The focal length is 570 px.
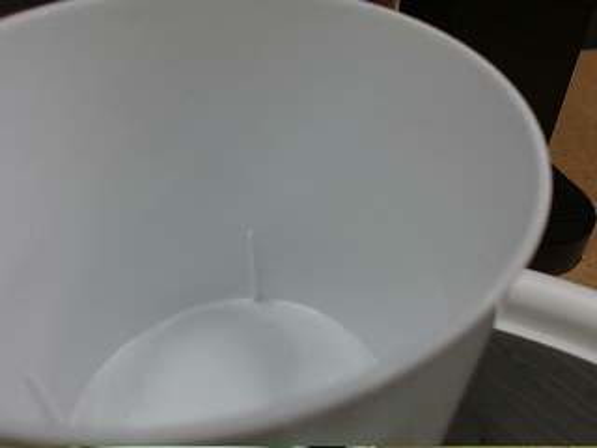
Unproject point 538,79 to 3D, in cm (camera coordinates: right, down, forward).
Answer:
(18.0, -11.2, 44.9)

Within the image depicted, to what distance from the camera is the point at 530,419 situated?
0.130 metres

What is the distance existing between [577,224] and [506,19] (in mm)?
159

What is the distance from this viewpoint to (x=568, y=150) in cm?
57.7

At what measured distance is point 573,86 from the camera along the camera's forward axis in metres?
0.693

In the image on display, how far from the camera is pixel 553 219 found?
432 millimetres

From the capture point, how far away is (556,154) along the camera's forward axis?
571 millimetres

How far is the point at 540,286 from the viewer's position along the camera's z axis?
5.91 inches

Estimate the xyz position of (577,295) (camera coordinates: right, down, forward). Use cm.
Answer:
(6.9, 1.8, 14.7)

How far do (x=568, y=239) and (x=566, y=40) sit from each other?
15.1 centimetres

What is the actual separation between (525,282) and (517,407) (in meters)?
0.034

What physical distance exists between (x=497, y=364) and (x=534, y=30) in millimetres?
352

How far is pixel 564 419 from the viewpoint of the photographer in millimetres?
130

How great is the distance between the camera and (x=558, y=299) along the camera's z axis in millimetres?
148

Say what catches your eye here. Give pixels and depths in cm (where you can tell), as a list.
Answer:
- white handle (560, 299): 14.8 cm
- cup (262, 206)
